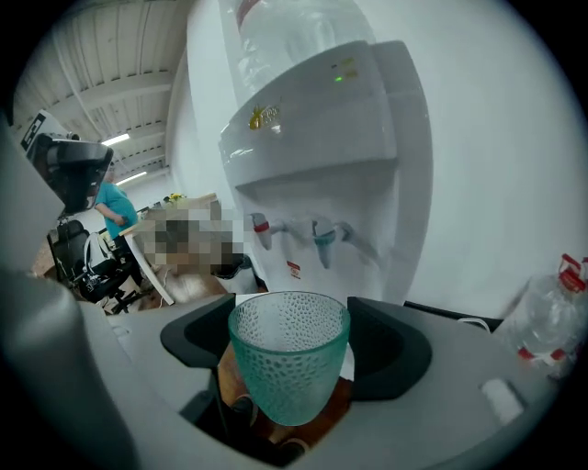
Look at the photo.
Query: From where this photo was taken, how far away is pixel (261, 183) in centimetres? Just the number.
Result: 20
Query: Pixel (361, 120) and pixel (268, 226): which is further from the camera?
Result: pixel (268, 226)
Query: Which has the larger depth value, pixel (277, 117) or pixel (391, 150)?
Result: pixel (277, 117)
